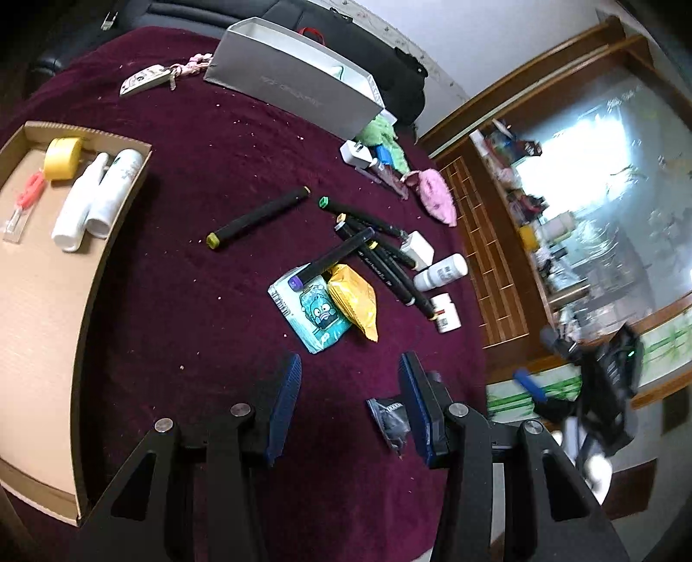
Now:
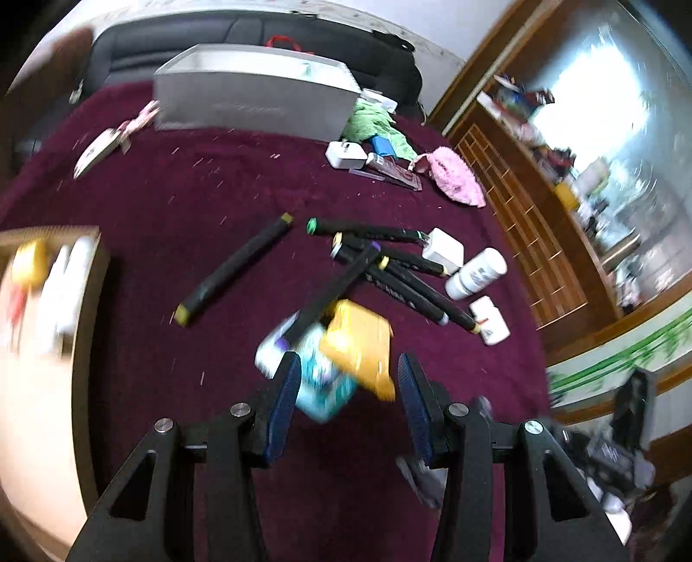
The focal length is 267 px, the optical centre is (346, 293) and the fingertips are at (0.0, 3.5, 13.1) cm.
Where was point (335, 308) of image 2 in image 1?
[335, 268]
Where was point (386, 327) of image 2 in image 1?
[373, 291]
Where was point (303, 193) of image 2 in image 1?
[318, 175]
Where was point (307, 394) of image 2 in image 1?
[307, 326]
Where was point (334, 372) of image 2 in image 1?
[330, 315]
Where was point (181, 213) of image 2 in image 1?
[217, 159]
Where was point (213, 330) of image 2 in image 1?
[237, 261]
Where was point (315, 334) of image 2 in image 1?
[319, 283]
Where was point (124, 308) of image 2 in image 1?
[155, 224]
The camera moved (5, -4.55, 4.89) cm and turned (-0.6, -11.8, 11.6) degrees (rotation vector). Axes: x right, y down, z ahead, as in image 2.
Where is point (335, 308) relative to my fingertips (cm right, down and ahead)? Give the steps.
Same point in image 1: (335, 268)
Lens distortion: small
Without the rotation = (335, 268) rotated by (0.6, 11.8, -11.6) degrees = (385, 262)
Parallax in x = 385 - 335 = 50 px
Pixels from centre = 385 - 346 = 39 px
Depth = (focal length * move right - pixels from centre * move ahead) / parallax = (267 * 5 - 39 * 4.89) / 50 = (1335 - 190.71) / 50 = 1144.29 / 50 = 22.9 cm
Right of the camera = (x - centre x) * depth / focal length = (335 - 346) * 22.9 / 267 = -0.9 cm
Down from the camera = (y - centre y) * depth / focal length = (308 - 293) * 22.9 / 267 = 1.3 cm
From the fingertips = (right, down, depth) - fingertips = (-0.9, 1.3, 22.9) - (0.0, 3.5, 13.1) = (-0.9, -2.2, 9.8) cm
Would closing now pinch that exact spot? no
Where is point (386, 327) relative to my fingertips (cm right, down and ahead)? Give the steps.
Same point in image 1: (373, 291)
Lens distortion: small
Without the rotation = (373, 291) rotated by (0.6, 11.8, -11.6) degrees = (429, 277)
Parallax in y = 277 - 327 = -50 px
Pixels from centre = 277 - 293 = -16 px
Depth = (focal length * move down - pixels from centre * move ahead) / parallax = (267 * (-4.55) - (-16) * 4.89) / (-50) = (-1214.85 - (-78.24)) / (-50) = -1136.61 / (-50) = 22.7 cm
Right of the camera = (x - centre x) * depth / focal length = (386 - 346) * 22.7 / 267 = 3.4 cm
Down from the camera = (y - centre y) * depth / focal length = (327 - 293) * 22.7 / 267 = 2.9 cm
From the fingertips = (right, down, depth) - fingertips = (3.4, 2.9, 22.7) - (0.0, 3.5, 13.1) = (3.4, -0.6, 9.6) cm
Would closing now pinch that exact spot? no
